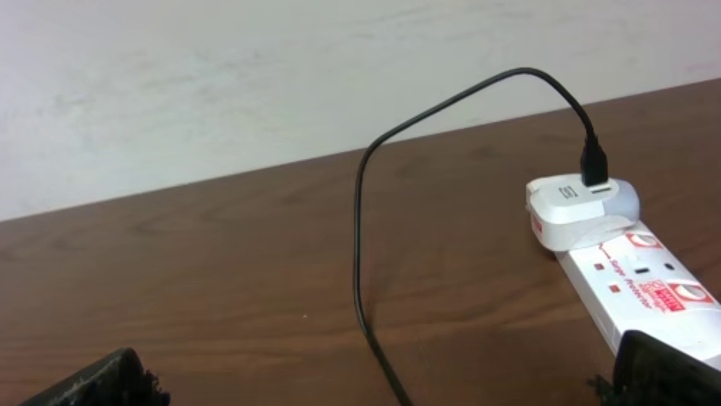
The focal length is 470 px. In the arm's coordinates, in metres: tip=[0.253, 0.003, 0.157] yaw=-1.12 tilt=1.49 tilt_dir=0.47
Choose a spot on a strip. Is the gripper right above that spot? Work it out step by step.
Strip: pixel (651, 294)
Going straight down, the gripper lands: below the picture
Error right in the picture ≈ 0.142 m
Error up in the picture ≈ 0.153 m
Picture right, in the arm's axes = (cos(yaw), sin(yaw)) = (cos(-1.12), sin(-1.12)) = (0.436, -0.900)
Picture up, in the arm's axes = (-sin(yaw), cos(yaw)) = (0.900, 0.436)
Move = error right × picture right + error up × picture up = 0.142 × (0.436, -0.900) + 0.153 × (0.900, 0.436) = (0.200, -0.061) m
Goal = tip + move = (0.253, 0.003) + (0.200, -0.061) = (0.453, -0.058) m
Length of the move = √(0.200² + (-0.061)²) = 0.209 m
Lined up (within 0.02 m)? 0.209 ≥ 0.02, so no
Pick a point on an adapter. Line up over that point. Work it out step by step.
Adapter: pixel (575, 208)
Going straight down, the gripper lands: below the picture
Error right in the picture ≈ 0.120 m
Error up in the picture ≈ 0.213 m
Picture right, in the arm's axes = (cos(yaw), sin(yaw)) = (cos(-1.12), sin(-1.12)) = (0.436, -0.900)
Picture up, in the arm's axes = (-sin(yaw), cos(yaw)) = (0.900, 0.436)
Move = error right × picture right + error up × picture up = 0.120 × (0.436, -0.900) + 0.213 × (0.900, 0.436) = (0.244, -0.015) m
Goal = tip + move = (0.253, 0.003) + (0.244, -0.015) = (0.497, -0.012) m
Length of the move = √(0.244² + (-0.015)²) = 0.244 m
Lined up before the move (within 0.02 m)? 0.244 ≥ 0.02, so no
